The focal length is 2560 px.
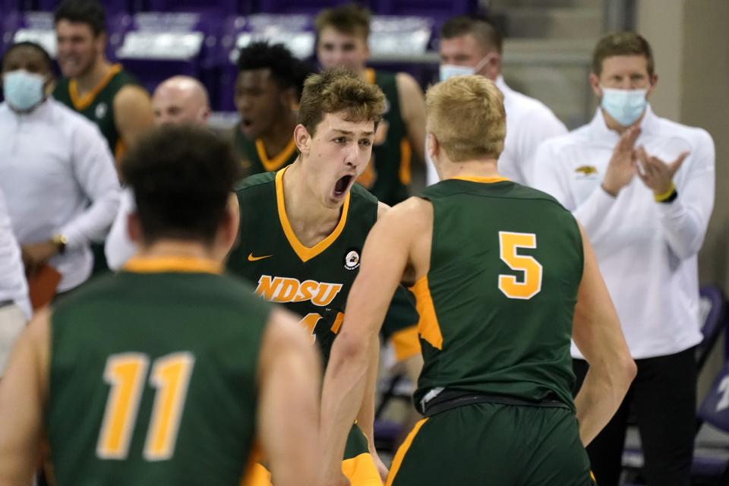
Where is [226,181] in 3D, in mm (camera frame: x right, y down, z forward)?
(-260, -115, 4816)

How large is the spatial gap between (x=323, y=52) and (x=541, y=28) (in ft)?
15.4

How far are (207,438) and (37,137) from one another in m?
9.43

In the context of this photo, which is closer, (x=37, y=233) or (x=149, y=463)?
(x=149, y=463)

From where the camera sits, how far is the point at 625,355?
24.4 feet

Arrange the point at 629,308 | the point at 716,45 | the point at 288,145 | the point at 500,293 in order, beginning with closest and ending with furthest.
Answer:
1. the point at 500,293
2. the point at 629,308
3. the point at 288,145
4. the point at 716,45

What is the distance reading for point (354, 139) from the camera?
8.07 meters

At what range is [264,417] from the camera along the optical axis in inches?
182

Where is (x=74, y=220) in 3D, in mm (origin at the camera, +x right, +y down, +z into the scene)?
(-1552, -120, 13687)

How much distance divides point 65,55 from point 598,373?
355 inches

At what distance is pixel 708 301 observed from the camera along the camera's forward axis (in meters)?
14.0

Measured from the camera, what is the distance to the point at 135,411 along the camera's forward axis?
4605mm

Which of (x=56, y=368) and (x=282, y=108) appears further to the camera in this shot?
(x=282, y=108)

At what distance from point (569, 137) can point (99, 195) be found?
11.8ft

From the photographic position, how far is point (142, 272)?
480 cm

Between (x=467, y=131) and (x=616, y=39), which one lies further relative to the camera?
(x=616, y=39)

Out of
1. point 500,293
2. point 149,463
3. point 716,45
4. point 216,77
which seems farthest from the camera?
point 216,77

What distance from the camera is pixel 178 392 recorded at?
459 cm

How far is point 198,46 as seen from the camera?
19.1 m

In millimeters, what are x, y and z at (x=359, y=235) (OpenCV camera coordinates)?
(-16, -23, 8187)

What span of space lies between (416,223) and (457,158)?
394 mm

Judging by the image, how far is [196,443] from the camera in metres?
4.59

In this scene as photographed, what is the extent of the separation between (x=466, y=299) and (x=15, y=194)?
7.21 metres
